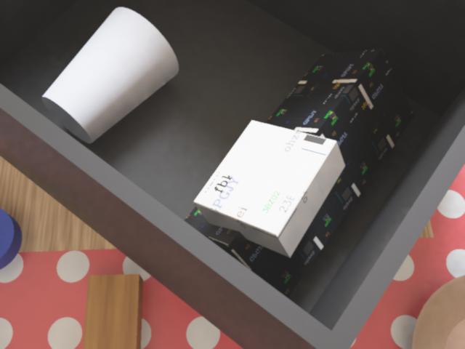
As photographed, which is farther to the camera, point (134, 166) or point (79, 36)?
point (79, 36)

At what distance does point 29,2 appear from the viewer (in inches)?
19.18

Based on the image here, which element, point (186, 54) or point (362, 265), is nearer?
point (362, 265)

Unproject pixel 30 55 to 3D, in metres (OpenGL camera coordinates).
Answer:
(-0.207, 0.121, -0.513)

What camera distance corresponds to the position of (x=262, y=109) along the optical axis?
493 mm

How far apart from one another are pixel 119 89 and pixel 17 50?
157mm

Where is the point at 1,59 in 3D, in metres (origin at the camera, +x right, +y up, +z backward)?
(-0.230, 0.114, -0.501)

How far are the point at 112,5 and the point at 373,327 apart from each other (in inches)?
16.30

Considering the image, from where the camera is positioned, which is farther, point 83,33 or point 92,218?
point 83,33

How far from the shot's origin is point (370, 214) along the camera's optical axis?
453mm

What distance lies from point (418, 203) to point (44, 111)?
0.38 metres

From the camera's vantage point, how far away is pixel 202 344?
0.41 meters

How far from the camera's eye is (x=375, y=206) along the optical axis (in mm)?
456

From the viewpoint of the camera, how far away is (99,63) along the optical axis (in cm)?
42.3

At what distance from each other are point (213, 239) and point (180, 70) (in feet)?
0.73

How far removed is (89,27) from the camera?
0.53 m

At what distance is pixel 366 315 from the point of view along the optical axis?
20.6 centimetres
